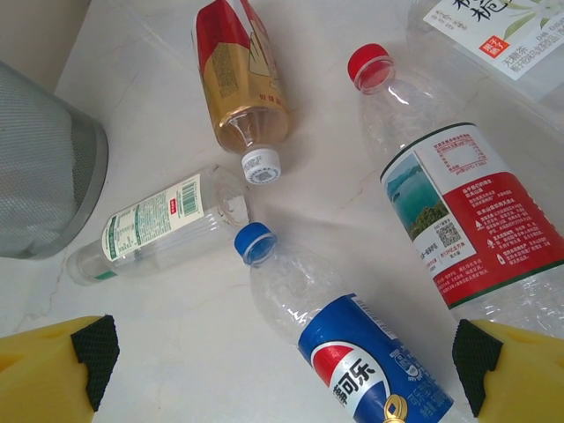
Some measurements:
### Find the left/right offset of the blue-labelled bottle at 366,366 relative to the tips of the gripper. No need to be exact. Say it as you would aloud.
right four centimetres

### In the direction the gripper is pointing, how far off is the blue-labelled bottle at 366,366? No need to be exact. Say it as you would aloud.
six centimetres

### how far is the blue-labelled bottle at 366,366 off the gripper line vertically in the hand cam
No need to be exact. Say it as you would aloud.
down eight centimetres

